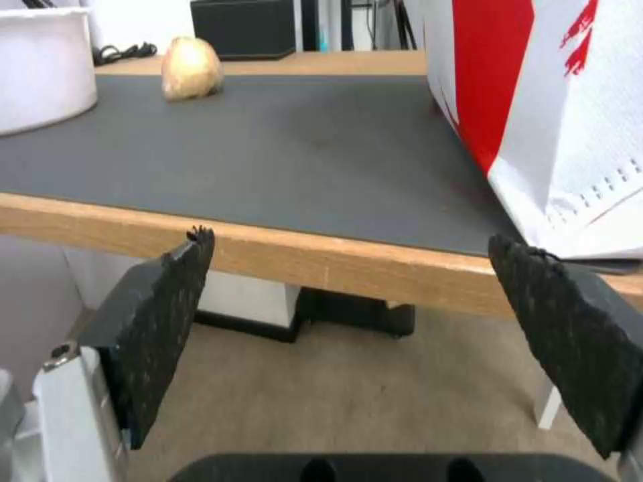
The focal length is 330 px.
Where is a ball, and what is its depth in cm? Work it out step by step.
Location: (191, 67)
Edges: (161, 69), (222, 66)
Span in the image = sqrt((222 - 161)^2 + (69 - 66)^2) = 61 px
Real span ≈ 8.3 cm
Depth = focal length * real span / span in the image = 330 * 8.3 / 61 = 44.9 cm
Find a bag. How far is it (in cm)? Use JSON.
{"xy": [536, 100], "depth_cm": 16.2}
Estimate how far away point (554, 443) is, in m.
0.90
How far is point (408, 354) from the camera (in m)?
1.13
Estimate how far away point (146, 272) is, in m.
0.09
